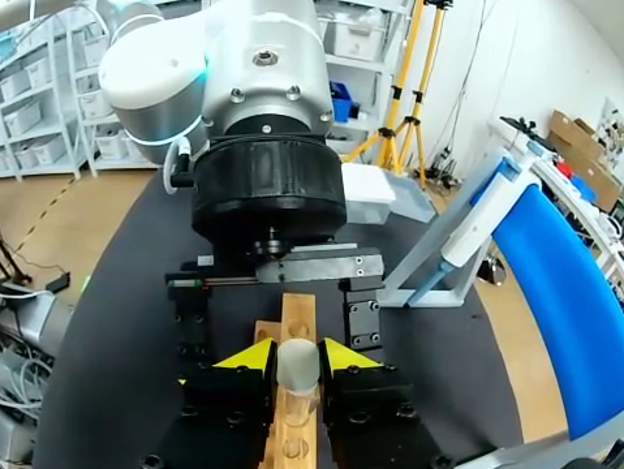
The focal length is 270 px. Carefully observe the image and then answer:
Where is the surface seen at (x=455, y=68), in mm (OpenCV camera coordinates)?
(1240, -1424, 1807)

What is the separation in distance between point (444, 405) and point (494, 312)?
1.444 meters

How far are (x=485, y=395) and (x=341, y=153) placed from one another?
1.948 metres

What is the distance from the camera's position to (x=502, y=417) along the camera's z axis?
26.0 centimetres

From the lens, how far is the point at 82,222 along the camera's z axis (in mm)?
1437

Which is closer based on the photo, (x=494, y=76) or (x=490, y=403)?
(x=490, y=403)

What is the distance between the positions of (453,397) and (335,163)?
361 millimetres

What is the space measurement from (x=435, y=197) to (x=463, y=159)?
67.4cm

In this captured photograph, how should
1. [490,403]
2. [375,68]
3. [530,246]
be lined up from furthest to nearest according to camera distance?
[375,68]
[490,403]
[530,246]

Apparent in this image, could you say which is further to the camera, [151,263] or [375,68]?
[375,68]

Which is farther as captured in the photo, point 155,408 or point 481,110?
point 481,110

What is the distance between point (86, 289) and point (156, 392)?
0.224 metres

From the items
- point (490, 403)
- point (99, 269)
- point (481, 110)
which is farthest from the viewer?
point (481, 110)

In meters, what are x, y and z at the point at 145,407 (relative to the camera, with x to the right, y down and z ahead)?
(-0.199, 0.208, 0.237)

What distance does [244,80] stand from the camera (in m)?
0.146

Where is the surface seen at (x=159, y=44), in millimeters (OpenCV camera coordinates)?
(-119, -153, 155)

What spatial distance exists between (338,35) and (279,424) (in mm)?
1702

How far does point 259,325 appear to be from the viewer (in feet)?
1.111

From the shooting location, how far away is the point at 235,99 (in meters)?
0.150

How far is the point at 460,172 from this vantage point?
8.290ft

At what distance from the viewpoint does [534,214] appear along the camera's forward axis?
7.19 inches

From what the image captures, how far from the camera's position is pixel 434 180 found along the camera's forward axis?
2.379 meters

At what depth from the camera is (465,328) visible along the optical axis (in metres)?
0.378
